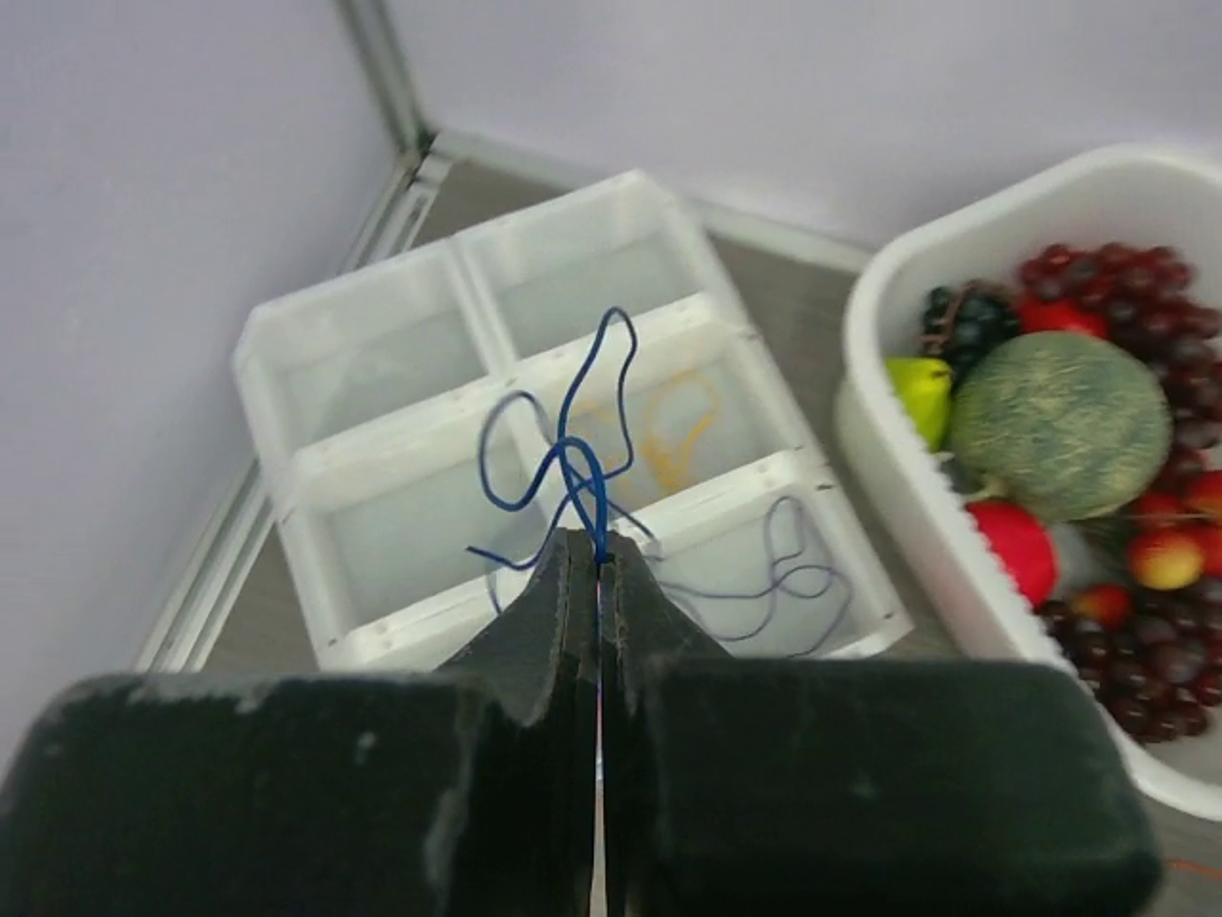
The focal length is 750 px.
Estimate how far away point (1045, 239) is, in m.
0.495
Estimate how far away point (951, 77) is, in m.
0.455
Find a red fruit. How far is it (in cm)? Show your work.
Pixel: (1016, 535)
Opposite edges: (993, 500), (1050, 588)
Apparent span = sqrt((1050 - 993)^2 + (588 - 500)^2) = 105 px
Physical span ≈ 6.1 cm
Depth = focal length * physical span / apparent span = 750 * 6.1 / 105 = 43.6 cm
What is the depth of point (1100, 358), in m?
0.436
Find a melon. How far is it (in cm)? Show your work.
Pixel: (1062, 421)
Opposite edges: (1024, 506), (1101, 340)
Apparent span = sqrt((1101 - 1024)^2 + (506 - 340)^2) = 183 px
Physical span ≈ 10.8 cm
Depth = focal length * physical span / apparent span = 750 * 10.8 / 183 = 44.3 cm
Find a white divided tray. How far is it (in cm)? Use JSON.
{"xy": [379, 497], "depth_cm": 53.7}
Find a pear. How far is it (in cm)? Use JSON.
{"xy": [919, 377], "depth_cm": 46.7}
